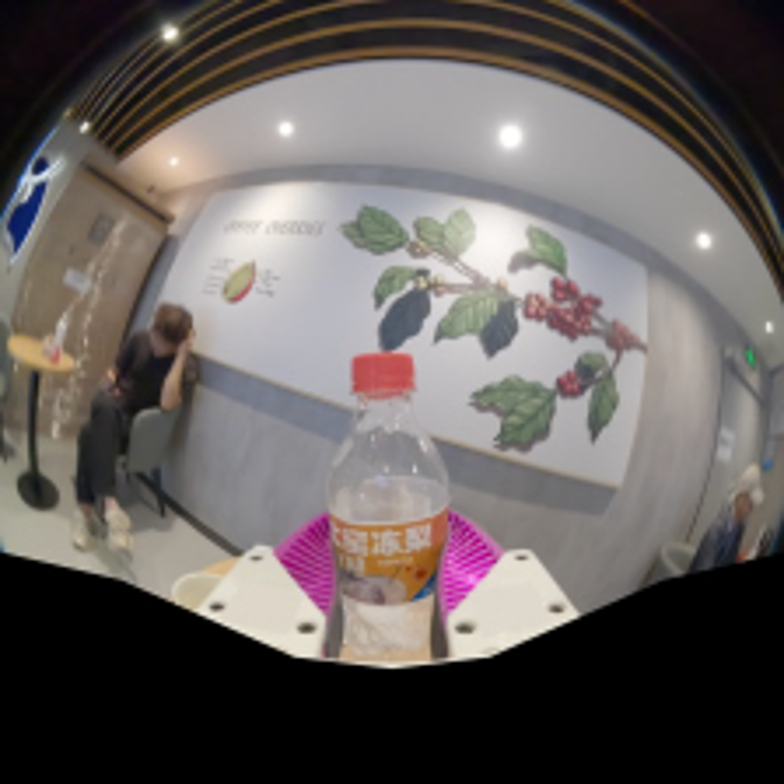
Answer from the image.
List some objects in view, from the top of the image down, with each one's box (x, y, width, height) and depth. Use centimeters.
1. coffee plant wall mural: [343, 206, 305, 246]; 130.9 cm
2. gray chair: [119, 406, 63, 112]; 117.3 cm

